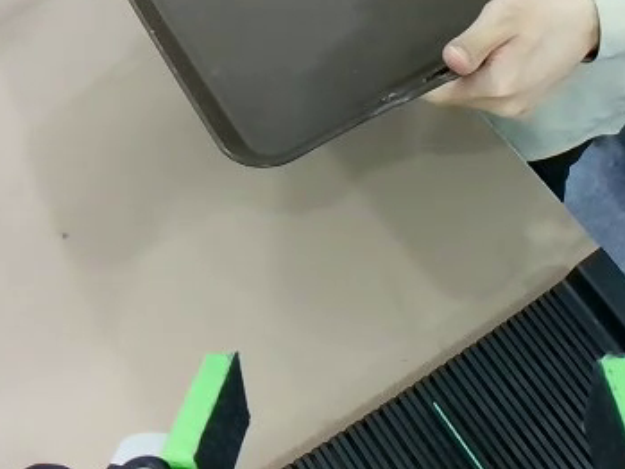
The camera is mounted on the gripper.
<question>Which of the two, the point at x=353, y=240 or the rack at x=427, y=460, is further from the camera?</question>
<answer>point at x=353, y=240</answer>
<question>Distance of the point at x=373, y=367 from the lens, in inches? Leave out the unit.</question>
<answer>20.6</answer>
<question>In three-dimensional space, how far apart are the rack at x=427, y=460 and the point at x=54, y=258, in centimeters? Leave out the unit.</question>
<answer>38.9</answer>
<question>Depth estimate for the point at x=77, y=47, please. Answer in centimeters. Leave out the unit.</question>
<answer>70.2</answer>
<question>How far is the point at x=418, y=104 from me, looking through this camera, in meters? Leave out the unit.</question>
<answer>0.622</answer>
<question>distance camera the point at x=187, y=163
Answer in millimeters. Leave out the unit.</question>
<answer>620</answer>
